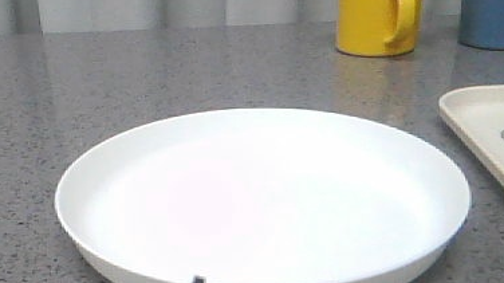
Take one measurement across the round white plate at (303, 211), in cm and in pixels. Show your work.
Actual size ≈ 16.8 cm
Edge pixels: (58, 213), (465, 213)
Apparent size = 465 - 58 = 407 px
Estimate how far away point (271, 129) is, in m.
0.384
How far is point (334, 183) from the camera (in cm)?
33.6
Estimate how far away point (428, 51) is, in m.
0.559
